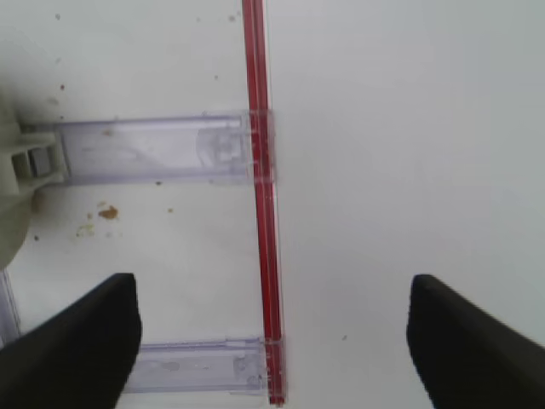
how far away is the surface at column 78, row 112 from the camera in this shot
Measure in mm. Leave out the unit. 224
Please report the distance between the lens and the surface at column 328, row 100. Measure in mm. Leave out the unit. 218
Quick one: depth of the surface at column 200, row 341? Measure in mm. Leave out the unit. 261
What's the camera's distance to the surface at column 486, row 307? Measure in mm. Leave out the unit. 249
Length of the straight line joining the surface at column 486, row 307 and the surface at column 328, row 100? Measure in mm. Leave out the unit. 155
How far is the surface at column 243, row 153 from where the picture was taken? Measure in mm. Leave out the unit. 227
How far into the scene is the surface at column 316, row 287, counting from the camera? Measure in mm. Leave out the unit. 249
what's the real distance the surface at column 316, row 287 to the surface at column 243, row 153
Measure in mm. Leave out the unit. 91
